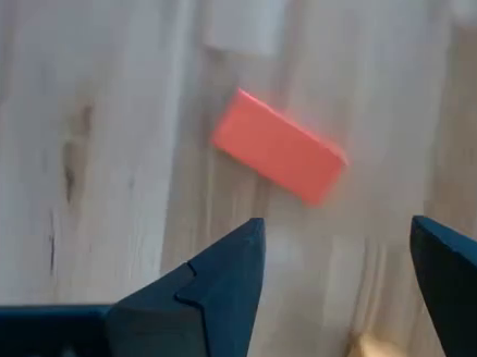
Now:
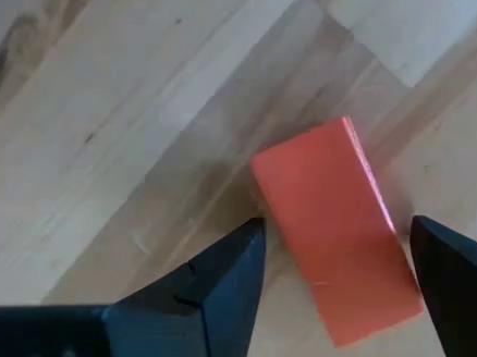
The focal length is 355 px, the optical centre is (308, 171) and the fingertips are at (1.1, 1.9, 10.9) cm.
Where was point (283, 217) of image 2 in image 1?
[252, 158]
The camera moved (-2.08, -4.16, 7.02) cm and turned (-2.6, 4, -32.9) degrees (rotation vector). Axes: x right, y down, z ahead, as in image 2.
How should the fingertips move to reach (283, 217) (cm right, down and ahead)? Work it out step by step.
Match in image 1: (252, 158)
Lens distortion: small
Corrected for the turn = (252, 158) rotated by (2.6, -4, 32.9) degrees = (248, 107)
Shift in y = 107 - 217 = -110 px
Pixels from centre = 107 - 171 = -64 px
Depth = (focal length * move down - pixels from centre * move ahead) / shift = (355 * (-4.16) - (-64) * 7.02) / (-110) = (-1476.8 - (-449.28)) / (-110) = -1027.52 / (-110) = 9.3 cm
Right of the camera = (x - centre x) * depth / focal length = (283 - 308) * 9.3 / 355 = -0.7 cm
Down from the camera = (y - centre y) * depth / focal length = (217 - 171) * 9.3 / 355 = 1.2 cm
From the fingertips = (right, down, depth) - fingertips = (-0.7, 1.2, 9.3) - (1.1, 1.9, 10.9) = (-1.8, -0.7, -1.6) cm
Between the fingers? maybe
